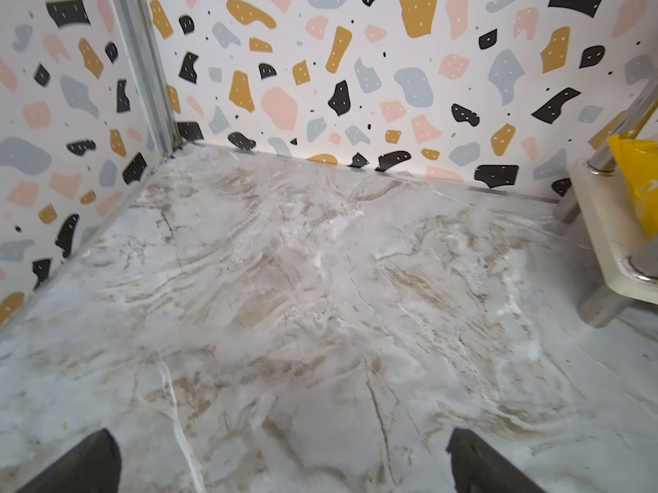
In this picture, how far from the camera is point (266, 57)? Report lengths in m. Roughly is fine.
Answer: Estimated at 0.46 m.
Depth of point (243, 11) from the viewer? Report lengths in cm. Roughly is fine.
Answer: 43 cm, roughly.
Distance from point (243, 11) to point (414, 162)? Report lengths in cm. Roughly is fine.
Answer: The distance is about 31 cm.
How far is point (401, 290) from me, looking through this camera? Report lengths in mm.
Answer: Roughly 343 mm from the viewpoint.
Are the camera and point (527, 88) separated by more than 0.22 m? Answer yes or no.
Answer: yes
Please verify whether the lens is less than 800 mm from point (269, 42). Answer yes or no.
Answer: yes
